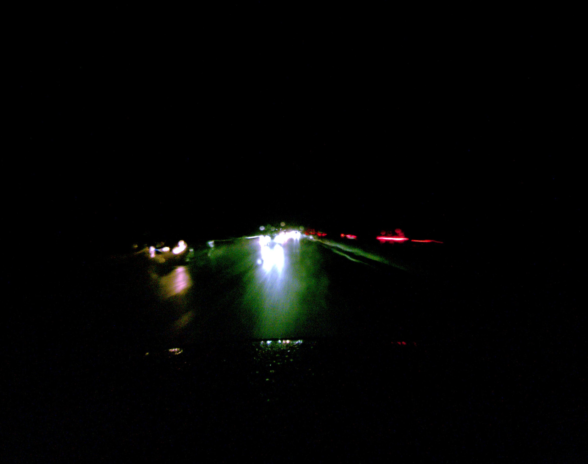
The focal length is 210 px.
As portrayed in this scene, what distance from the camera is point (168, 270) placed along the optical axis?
10.3m

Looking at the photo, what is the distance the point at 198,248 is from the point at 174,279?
5.94 meters

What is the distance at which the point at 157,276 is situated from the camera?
888cm

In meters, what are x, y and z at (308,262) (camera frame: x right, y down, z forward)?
(0.72, 1.52, 11.15)

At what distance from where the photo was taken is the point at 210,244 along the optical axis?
15625 millimetres

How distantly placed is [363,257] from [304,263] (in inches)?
116

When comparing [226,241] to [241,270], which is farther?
[226,241]

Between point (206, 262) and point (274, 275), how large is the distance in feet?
21.9

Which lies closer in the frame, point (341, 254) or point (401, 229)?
point (341, 254)

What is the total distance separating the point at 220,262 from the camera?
12.5m

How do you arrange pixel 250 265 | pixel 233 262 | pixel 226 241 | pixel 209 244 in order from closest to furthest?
pixel 250 265 < pixel 233 262 < pixel 209 244 < pixel 226 241

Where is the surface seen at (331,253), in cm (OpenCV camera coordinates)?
(269, 144, 1547)

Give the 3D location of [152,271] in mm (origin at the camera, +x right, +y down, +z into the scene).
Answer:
(-6963, 1821, 10050)

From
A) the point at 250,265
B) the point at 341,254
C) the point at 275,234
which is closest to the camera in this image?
the point at 250,265

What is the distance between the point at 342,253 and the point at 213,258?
9.02 meters

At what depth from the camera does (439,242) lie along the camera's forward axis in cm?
1774

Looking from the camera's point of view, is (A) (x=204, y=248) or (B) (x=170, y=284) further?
(A) (x=204, y=248)

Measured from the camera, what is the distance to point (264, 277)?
25.9 ft

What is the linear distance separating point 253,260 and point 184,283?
231 inches

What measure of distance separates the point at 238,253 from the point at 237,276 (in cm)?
943

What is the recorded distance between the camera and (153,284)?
7341 mm

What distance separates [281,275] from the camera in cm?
808

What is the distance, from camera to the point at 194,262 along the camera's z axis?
1296 centimetres
